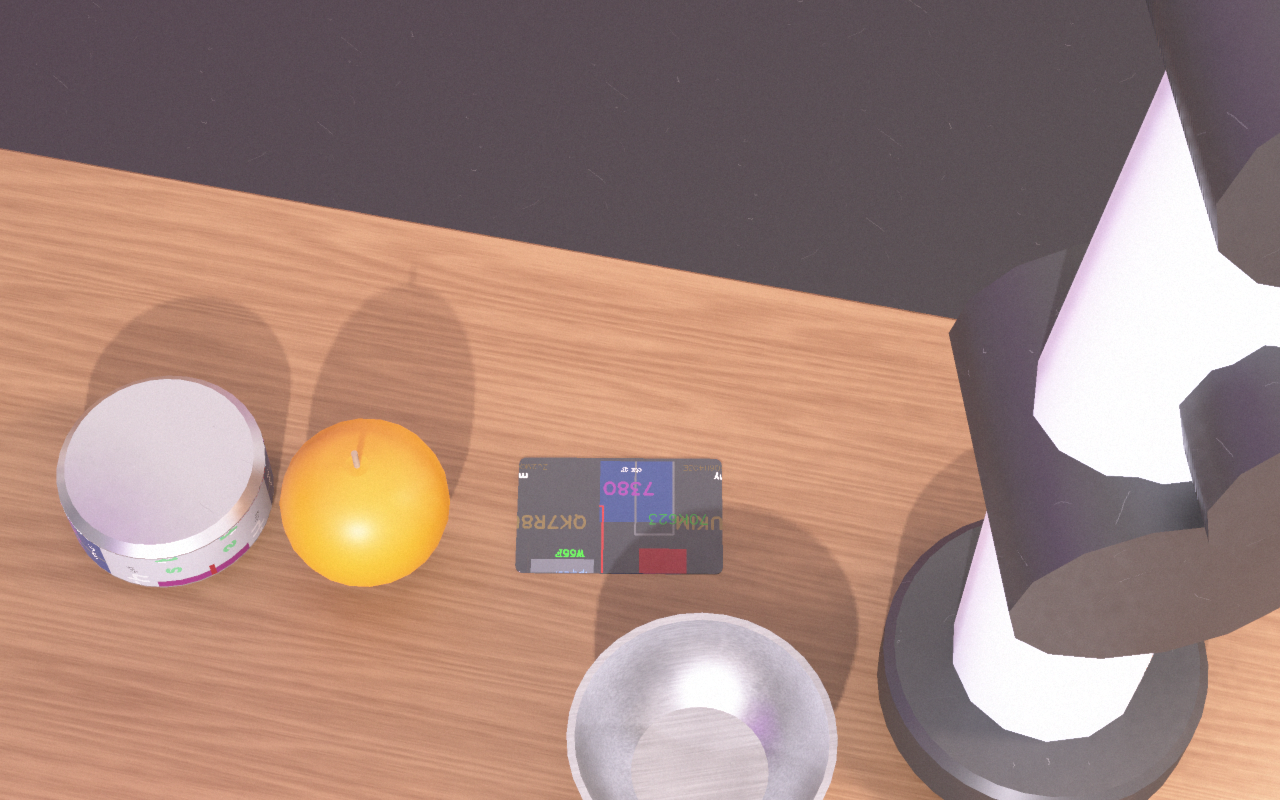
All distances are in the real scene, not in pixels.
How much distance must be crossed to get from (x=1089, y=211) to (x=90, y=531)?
1104 mm

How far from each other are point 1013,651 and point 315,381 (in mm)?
338

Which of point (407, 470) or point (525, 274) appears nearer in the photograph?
point (407, 470)

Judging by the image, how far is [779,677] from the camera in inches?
35.64

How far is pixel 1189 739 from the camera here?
885 mm

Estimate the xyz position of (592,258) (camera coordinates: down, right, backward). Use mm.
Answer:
(-63, -21, -1033)

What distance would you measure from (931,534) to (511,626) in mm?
179

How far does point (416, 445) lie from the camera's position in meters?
0.93

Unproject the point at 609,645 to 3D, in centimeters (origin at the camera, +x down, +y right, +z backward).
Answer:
(10.0, -1.2, -93.9)

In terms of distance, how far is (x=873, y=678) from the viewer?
0.93 meters

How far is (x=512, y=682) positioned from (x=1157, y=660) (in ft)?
0.84

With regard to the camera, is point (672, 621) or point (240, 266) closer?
point (672, 621)

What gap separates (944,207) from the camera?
6.057 ft

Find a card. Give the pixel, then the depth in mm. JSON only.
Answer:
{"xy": [619, 516], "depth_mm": 967}

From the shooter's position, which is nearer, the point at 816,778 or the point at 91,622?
the point at 816,778

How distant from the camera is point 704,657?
91.4 cm

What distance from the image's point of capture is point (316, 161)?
6.129 feet

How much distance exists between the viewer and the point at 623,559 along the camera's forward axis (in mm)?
957
